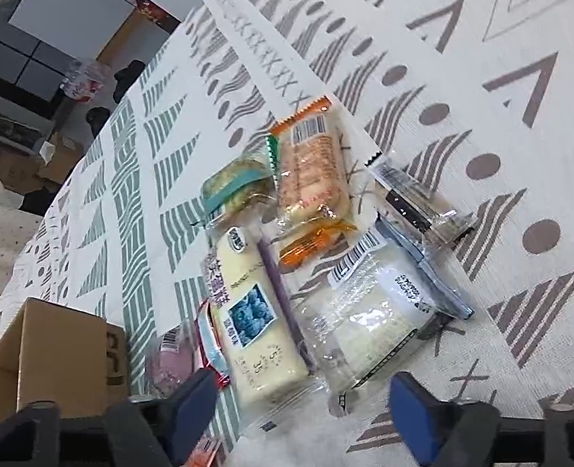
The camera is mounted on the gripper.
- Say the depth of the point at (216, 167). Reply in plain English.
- Looking through the camera, the point at (216, 167) is about 37.0 cm away.
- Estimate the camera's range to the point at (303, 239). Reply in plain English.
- The image puts the point at (303, 239) at a depth of 25.5 cm.
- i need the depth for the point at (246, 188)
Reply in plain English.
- The distance from the camera to the point at (246, 188) is 30.6 cm.
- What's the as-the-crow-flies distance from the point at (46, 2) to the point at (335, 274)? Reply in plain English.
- The Euclidean distance from the point at (46, 2) to the point at (335, 274) measures 274.7 cm.
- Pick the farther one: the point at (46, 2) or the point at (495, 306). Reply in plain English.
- As for the point at (46, 2) and the point at (495, 306), the farther away is the point at (46, 2).
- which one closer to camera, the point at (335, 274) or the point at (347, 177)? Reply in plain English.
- Of the point at (335, 274) and the point at (347, 177), the one in front from the camera's view is the point at (335, 274).
